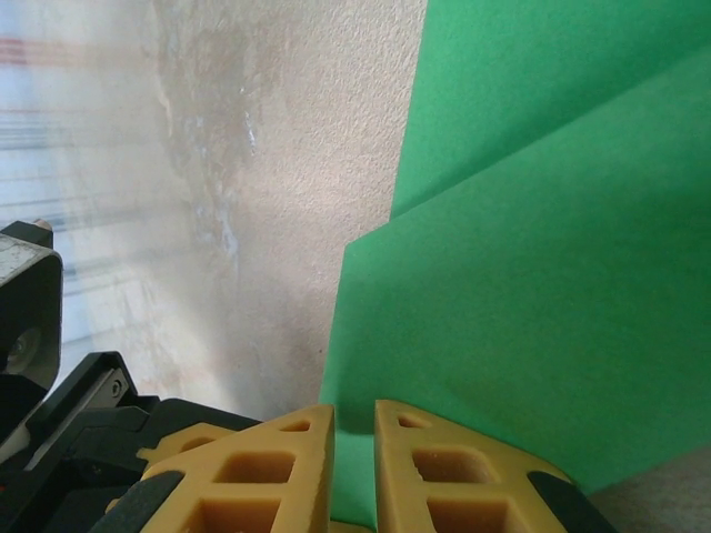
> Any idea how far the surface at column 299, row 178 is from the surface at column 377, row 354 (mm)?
Approximately 49mm.
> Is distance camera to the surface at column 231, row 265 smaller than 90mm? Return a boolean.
False
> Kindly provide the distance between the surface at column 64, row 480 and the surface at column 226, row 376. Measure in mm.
Approximately 81mm.
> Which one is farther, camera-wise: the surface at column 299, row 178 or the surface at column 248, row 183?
The surface at column 248, row 183.
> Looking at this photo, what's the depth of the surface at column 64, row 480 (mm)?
Approximately 111mm.
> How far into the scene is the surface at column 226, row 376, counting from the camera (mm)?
Approximately 190mm.
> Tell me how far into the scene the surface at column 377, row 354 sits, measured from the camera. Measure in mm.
Approximately 94mm.
